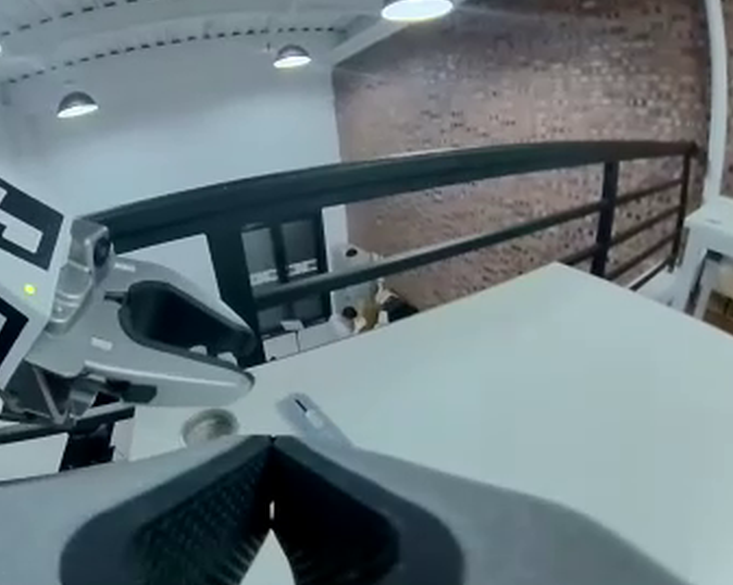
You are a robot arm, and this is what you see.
viewer distance to pixel <222, 325>	23.1 centimeters
camera range to pixel <172, 214>	40.5 centimeters
pixel <427, 442> depth estimate	30.6 centimeters
